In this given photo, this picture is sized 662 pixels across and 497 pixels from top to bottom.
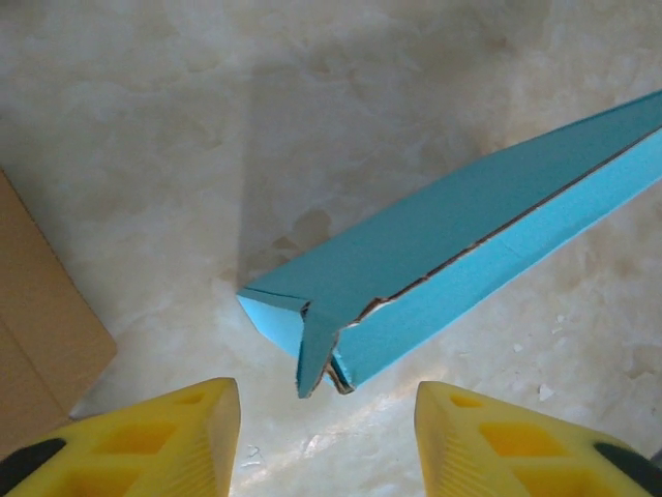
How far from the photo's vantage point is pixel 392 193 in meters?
0.272

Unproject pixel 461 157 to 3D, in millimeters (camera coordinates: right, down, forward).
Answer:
(99, -67, 292)

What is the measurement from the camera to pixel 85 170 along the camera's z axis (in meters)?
0.213

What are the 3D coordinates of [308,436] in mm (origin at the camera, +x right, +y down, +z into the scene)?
(-9, 110, 242)

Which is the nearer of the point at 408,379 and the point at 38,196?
the point at 38,196

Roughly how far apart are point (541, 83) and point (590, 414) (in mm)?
264

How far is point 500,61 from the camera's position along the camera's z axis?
309mm

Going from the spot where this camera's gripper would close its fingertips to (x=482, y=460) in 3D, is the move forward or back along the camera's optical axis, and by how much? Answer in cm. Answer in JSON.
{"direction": "back", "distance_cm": 3.4}

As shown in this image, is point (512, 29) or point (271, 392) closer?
point (271, 392)

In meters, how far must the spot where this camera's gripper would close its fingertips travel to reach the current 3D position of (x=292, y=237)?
0.161

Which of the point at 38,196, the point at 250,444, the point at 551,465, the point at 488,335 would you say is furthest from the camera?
the point at 488,335

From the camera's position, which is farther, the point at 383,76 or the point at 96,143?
the point at 383,76

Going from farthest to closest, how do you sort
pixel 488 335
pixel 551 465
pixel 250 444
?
pixel 488 335, pixel 250 444, pixel 551 465

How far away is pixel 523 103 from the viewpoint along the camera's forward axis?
1.031ft

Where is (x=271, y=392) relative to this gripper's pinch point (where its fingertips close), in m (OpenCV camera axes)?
(-0.031, 0.048, 0.143)

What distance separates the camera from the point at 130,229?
0.717 ft

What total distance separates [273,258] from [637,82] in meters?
0.365

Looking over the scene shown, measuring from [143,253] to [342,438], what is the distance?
0.161 metres

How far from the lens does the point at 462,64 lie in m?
0.297

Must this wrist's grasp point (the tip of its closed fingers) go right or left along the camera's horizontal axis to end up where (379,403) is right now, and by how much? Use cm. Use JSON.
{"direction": "right", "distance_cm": 3.4}

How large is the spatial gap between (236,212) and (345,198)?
0.070m

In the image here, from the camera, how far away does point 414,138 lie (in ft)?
0.918

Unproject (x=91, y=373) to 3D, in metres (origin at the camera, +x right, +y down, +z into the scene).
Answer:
(-0.112, 0.059, 0.195)

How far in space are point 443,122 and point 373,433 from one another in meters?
0.215

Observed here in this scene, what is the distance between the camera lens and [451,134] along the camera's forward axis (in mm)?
290

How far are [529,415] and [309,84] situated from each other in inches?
9.20

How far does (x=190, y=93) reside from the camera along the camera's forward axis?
0.233 m
